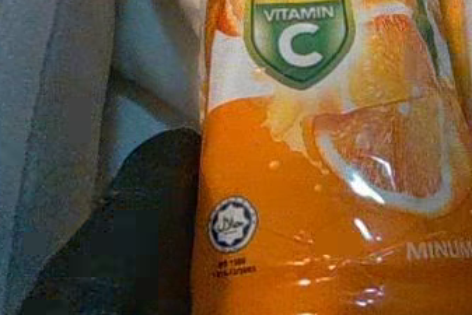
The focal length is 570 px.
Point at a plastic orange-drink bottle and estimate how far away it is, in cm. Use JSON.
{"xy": [343, 263], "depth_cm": 7.4}
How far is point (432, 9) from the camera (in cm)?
9.4
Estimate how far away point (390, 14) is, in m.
0.088
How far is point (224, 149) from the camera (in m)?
0.085
